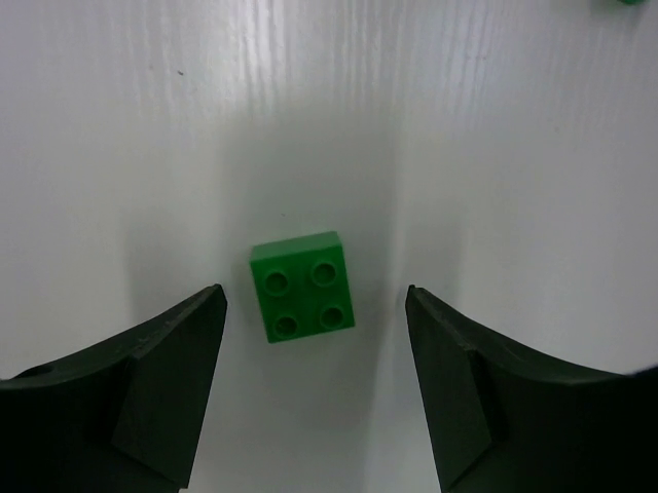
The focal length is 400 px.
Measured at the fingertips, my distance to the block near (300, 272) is 0.018 m.
